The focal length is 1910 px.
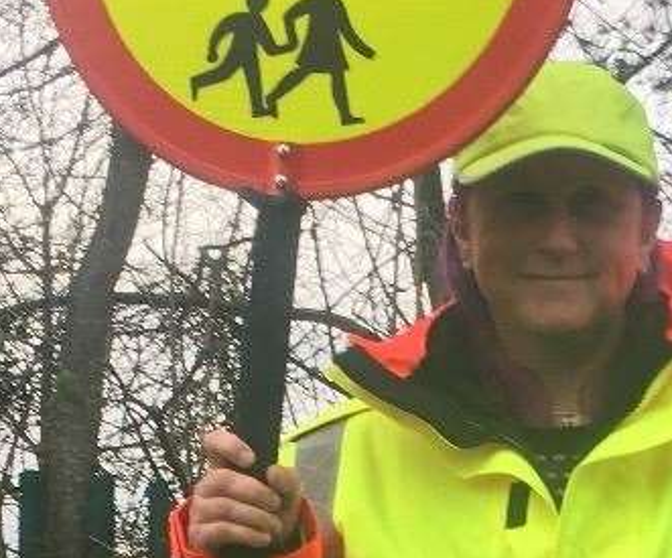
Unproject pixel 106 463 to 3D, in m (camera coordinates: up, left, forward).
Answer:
(-0.50, 0.61, 5.23)

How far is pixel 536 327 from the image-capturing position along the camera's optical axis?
227cm

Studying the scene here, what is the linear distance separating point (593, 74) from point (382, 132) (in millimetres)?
452

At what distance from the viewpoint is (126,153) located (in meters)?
5.13

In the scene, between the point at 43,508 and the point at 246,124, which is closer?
the point at 246,124

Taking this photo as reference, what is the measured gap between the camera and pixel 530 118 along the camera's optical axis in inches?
89.7

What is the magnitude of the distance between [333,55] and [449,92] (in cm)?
13

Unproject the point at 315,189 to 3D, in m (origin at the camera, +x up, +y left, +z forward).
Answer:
(0.09, 0.02, 1.99)

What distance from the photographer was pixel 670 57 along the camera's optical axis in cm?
679

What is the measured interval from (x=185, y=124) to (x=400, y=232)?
3784 mm

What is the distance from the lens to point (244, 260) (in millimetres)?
5466

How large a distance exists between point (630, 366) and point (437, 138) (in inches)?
18.9

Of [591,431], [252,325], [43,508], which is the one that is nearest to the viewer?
[252,325]

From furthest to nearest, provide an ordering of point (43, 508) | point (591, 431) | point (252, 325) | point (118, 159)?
point (118, 159) → point (43, 508) → point (591, 431) → point (252, 325)

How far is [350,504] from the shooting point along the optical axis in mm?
2279

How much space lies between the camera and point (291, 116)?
6.54 feet

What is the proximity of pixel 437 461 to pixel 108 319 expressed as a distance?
9.72 feet

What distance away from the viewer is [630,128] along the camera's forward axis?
2.31 meters

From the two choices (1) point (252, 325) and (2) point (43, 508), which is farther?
(2) point (43, 508)

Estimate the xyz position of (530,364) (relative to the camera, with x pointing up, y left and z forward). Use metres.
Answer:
(-0.10, -0.24, 2.33)

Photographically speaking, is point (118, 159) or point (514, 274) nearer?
point (514, 274)

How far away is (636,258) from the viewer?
2.35 meters

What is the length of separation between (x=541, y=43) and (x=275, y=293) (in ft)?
1.26
